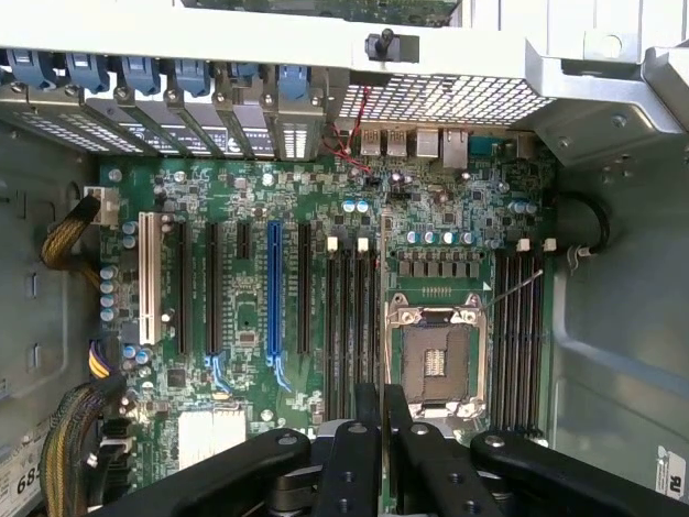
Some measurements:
- am i right that the surface at <537, 72> is further from camera than the surface at <660, 314>
Write 1 for yes and 0 for no.
- 0
- How far is the surface at <622, 460> from where the picture was taken? [millimeters] Roughly is fine.
- 253 mm
- How far away from the viewer does the surface at <416, 235> sit? [millimeters] Roughly is fine.
- 304 mm
- Estimate depth: the surface at <448, 208>. [millimeters] Roughly is fine.
- 314 mm
- How far is the surface at <622, 460> to the surface at <478, 231>? [millimeters] Roughly is fine.
- 168 mm
- What depth does the camera see the surface at <478, 231> at? [millimeters] Roughly is fine.
- 317 mm
- What is the distance between the camera and the surface at <221, 164>? [millimeters] Roughly is fine.
- 296 mm
